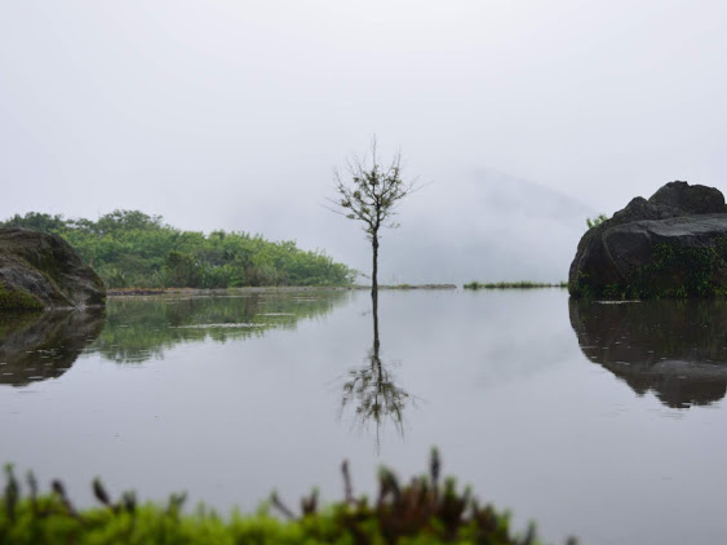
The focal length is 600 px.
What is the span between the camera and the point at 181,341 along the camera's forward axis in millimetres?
9776

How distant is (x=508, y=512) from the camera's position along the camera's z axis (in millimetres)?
1797

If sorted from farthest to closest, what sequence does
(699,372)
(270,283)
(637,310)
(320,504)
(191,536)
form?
(270,283) → (637,310) → (699,372) → (320,504) → (191,536)

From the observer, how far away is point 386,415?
4588mm

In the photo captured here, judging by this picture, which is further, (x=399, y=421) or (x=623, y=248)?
(x=623, y=248)

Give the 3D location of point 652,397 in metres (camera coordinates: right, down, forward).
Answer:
(2.47, 1.06, 5.13)

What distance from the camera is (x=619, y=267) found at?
21159mm

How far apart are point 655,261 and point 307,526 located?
21.6 meters

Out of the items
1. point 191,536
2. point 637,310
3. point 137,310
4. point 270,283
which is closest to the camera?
point 191,536

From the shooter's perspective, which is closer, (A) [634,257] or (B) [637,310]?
(B) [637,310]

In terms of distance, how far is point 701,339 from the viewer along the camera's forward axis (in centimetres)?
905

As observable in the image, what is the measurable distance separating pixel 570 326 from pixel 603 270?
11345 mm

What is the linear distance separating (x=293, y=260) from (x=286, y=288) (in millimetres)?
16042

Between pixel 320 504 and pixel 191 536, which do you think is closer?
pixel 191 536

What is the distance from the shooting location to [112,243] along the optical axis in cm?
5284

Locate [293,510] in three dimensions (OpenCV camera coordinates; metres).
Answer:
(-0.32, 1.11, 2.82)

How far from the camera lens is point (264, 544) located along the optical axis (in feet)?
5.66

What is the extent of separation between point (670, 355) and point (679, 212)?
18455 millimetres

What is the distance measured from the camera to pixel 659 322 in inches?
472

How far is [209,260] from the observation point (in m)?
54.3

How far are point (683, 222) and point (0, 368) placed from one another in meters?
22.3

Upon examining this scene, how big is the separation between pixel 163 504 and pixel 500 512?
1.53 m

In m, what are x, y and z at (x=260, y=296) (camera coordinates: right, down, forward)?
(-5.20, 1.20, 30.48)
